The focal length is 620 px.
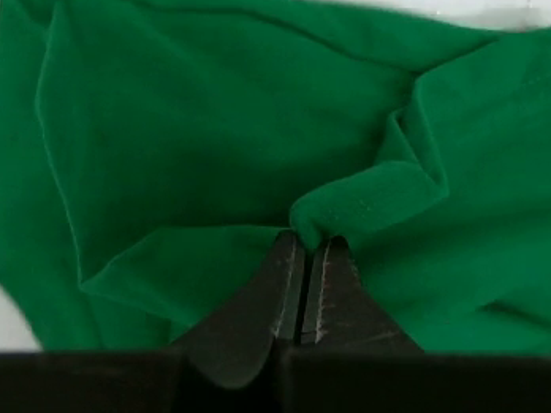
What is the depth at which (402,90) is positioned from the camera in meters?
0.18

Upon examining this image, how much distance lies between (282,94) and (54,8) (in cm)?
6.6

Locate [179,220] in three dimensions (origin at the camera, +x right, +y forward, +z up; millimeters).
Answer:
(-30, 202, -4)

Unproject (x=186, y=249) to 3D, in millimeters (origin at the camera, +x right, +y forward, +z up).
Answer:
(-26, 190, -13)

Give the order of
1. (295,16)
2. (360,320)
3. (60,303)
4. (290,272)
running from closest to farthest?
(360,320)
(290,272)
(295,16)
(60,303)

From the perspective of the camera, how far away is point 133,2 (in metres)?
0.17

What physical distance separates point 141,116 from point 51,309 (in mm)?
80

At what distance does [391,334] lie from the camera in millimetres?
85

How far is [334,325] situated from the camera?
0.292ft

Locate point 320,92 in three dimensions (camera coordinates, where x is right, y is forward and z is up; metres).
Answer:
(0.014, 0.185, 0.034)

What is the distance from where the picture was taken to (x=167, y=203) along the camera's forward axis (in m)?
0.20

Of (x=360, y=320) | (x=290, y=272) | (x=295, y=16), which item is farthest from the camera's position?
(x=295, y=16)

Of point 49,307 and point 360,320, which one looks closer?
point 360,320

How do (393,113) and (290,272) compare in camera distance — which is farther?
(393,113)

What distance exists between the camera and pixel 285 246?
131mm

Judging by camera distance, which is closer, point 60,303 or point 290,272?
point 290,272

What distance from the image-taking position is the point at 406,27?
0.18 metres

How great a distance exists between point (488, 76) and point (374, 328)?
0.397 ft

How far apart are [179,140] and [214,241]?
0.03 m

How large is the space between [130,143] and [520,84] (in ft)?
0.39

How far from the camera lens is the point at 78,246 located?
0.20m

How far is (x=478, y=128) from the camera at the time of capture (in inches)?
7.40
